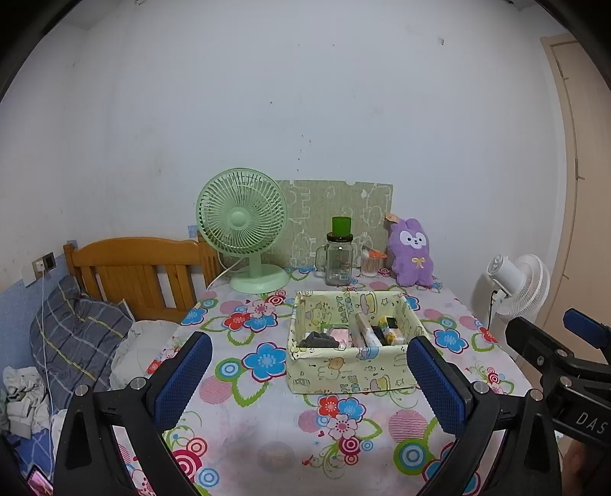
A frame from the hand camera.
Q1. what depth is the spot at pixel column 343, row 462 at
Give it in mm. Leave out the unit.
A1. 207

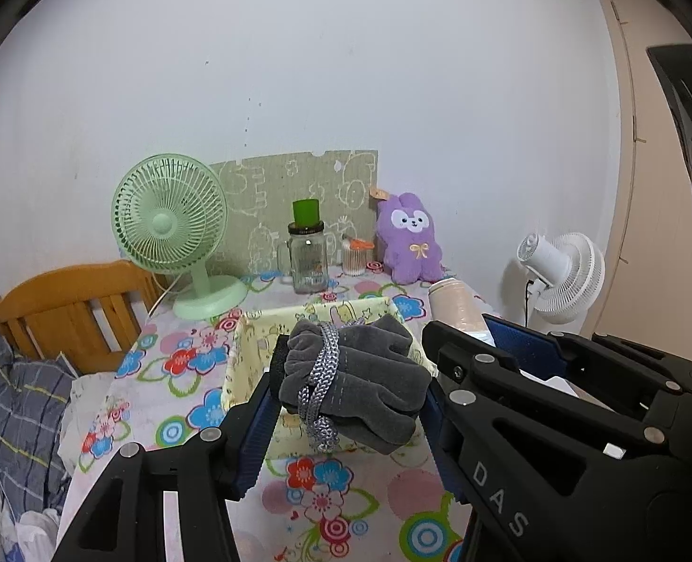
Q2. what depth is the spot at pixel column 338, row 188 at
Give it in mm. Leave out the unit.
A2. 660

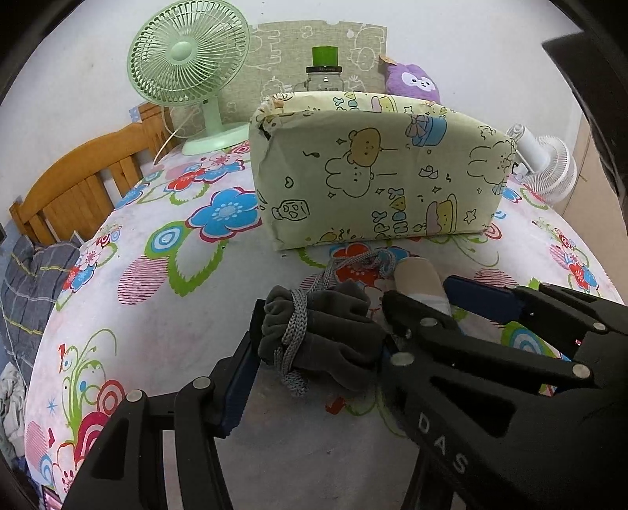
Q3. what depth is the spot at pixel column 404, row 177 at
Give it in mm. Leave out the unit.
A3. 137

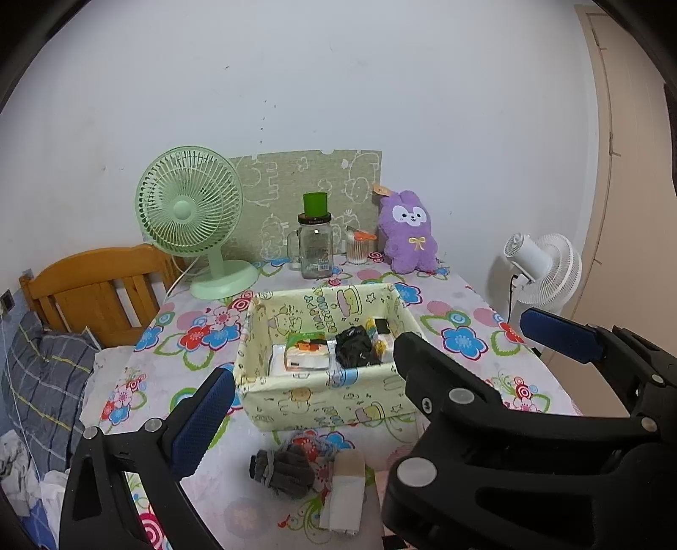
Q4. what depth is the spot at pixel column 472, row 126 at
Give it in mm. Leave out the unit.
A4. 569

